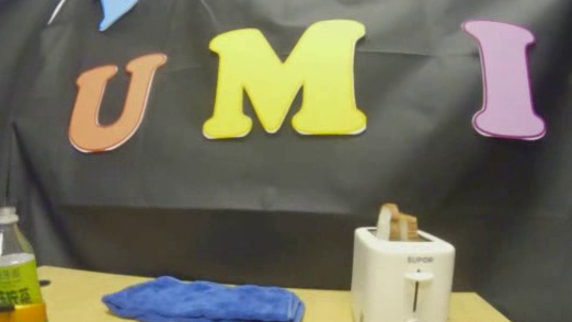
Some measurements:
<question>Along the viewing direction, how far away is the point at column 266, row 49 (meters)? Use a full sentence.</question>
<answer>In this image, the depth of the point at column 266, row 49 is roughly 0.797 meters.</answer>
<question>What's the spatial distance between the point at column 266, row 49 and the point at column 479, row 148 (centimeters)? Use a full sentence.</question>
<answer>The direct distance between the point at column 266, row 49 and the point at column 479, row 148 works out to 52.5 centimeters.</answer>
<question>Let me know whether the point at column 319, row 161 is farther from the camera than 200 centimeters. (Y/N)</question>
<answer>N</answer>
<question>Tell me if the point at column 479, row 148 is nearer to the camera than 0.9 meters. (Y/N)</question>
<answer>Y</answer>
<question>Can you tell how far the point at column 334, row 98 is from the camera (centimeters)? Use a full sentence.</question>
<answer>The camera sees the point at column 334, row 98 at a depth of 72.9 centimeters.</answer>
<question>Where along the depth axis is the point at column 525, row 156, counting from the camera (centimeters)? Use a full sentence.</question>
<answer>The z-distance from the camera to the point at column 525, row 156 is 58.9 centimeters.</answer>
